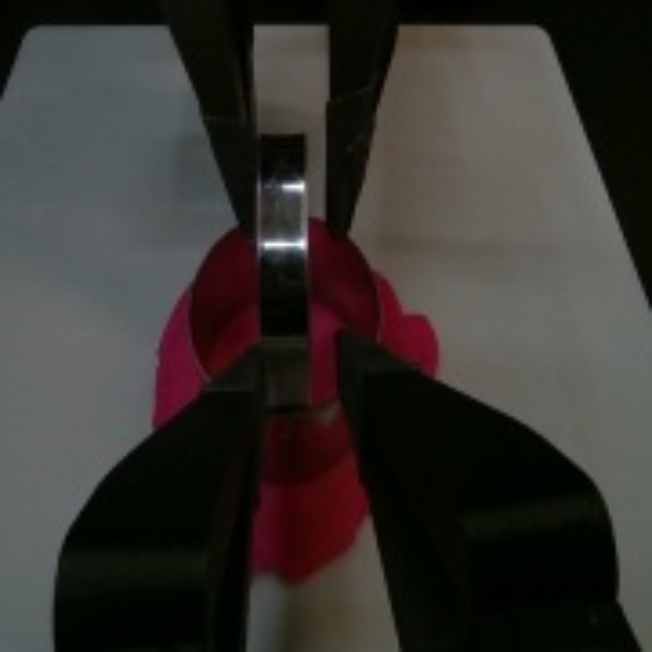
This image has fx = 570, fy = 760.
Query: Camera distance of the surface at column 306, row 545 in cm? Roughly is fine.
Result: ~17 cm
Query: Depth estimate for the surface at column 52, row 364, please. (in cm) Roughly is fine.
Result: ~20 cm
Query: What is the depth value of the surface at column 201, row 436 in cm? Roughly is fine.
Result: ~10 cm
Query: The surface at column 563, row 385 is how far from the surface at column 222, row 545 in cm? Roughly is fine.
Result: ~16 cm
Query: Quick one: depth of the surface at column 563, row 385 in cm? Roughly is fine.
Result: ~21 cm
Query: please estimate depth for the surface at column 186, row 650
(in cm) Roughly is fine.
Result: ~7 cm
